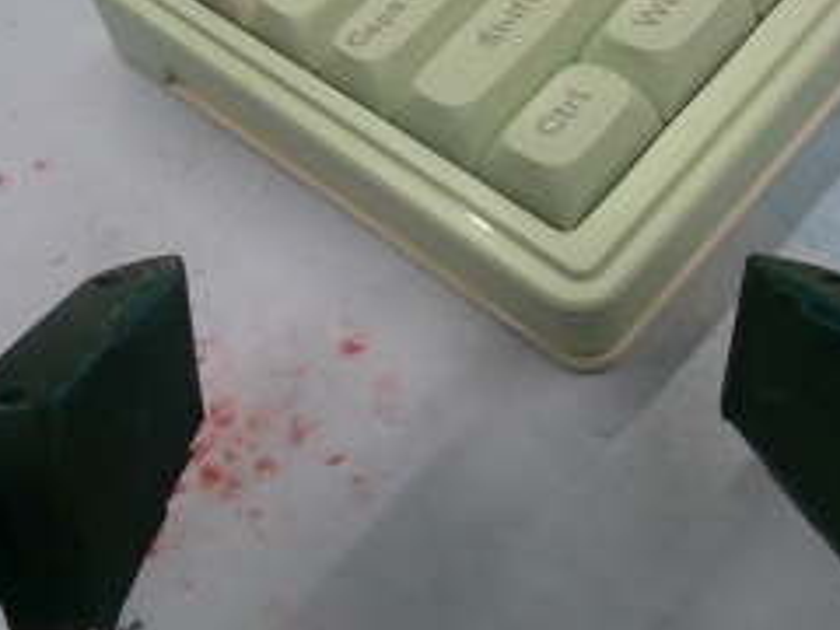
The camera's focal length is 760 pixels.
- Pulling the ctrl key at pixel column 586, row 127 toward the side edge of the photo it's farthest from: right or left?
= left
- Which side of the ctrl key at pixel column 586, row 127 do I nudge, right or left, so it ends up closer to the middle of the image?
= right
